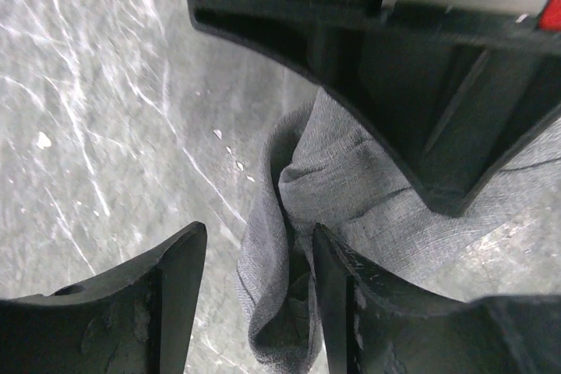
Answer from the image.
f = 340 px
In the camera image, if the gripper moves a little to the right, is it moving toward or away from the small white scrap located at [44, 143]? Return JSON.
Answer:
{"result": "away from"}
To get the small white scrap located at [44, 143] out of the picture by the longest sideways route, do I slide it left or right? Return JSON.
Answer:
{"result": "right"}
